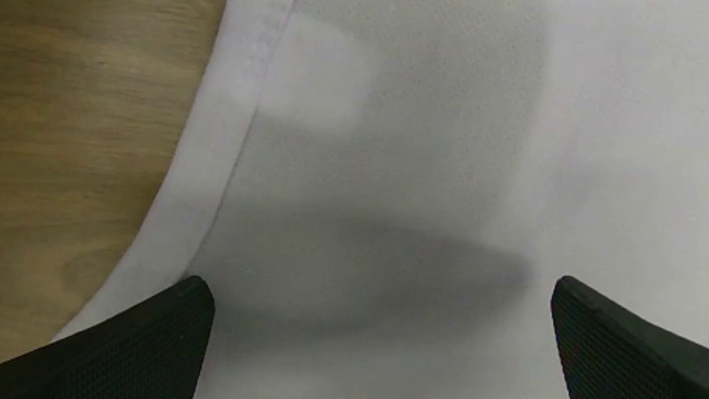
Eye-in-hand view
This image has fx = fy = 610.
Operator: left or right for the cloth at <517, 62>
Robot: The cloth at <517, 62>? right.
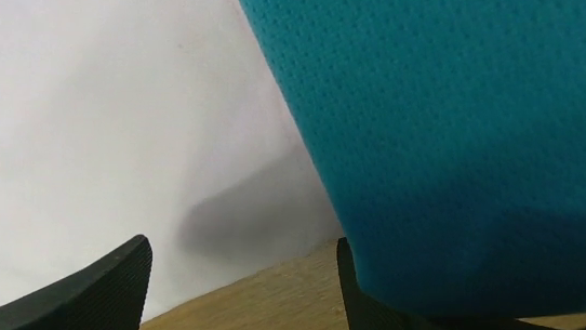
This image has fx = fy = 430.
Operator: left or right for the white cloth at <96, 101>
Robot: The white cloth at <96, 101>? left.
